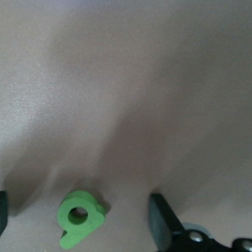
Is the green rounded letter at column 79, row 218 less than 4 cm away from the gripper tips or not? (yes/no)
Yes.
